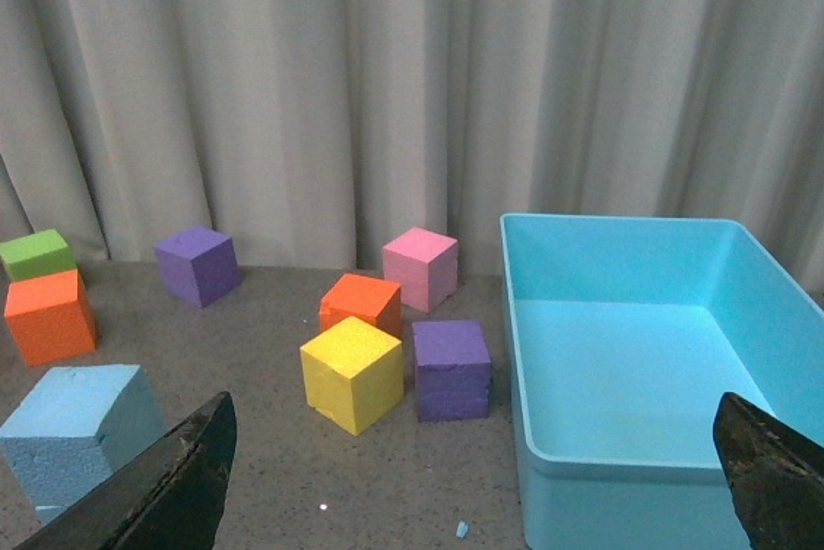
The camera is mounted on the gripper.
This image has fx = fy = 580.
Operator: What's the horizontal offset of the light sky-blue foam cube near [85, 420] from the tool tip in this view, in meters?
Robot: 0.19 meters to the left
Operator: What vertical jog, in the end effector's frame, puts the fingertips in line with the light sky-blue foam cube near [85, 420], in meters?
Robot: 0.16 meters down
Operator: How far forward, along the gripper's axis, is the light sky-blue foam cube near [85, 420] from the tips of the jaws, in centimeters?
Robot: 16 centimeters
